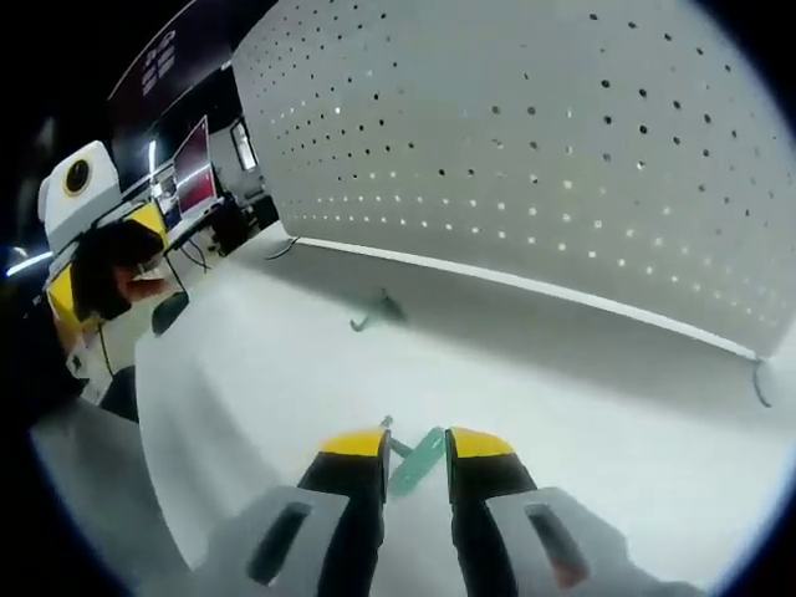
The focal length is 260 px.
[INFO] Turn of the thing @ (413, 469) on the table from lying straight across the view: 47 degrees
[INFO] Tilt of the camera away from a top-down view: 51 degrees
